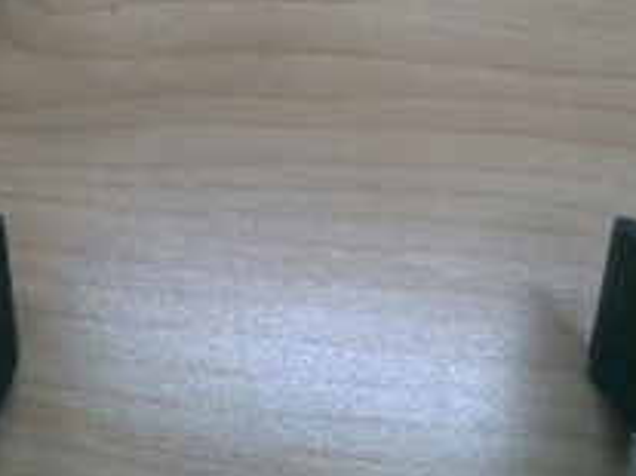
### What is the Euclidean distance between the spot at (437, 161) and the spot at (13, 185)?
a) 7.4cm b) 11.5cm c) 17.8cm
a

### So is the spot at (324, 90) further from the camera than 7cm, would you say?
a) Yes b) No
a

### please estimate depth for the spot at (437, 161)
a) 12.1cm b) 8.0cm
a

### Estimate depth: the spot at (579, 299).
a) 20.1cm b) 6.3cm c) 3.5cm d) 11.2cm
d

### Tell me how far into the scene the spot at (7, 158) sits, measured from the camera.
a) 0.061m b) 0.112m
b

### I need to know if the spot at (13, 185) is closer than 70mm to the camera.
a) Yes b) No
b

